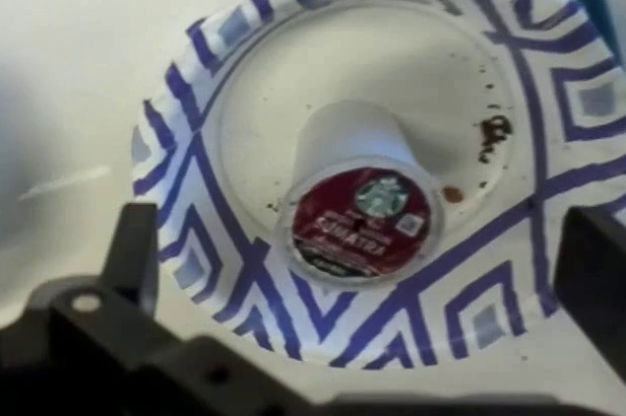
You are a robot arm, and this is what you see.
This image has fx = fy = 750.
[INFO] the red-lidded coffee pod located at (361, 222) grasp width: 45 mm.
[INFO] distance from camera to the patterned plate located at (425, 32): 232 mm.
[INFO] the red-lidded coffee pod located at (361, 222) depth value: 217 mm.
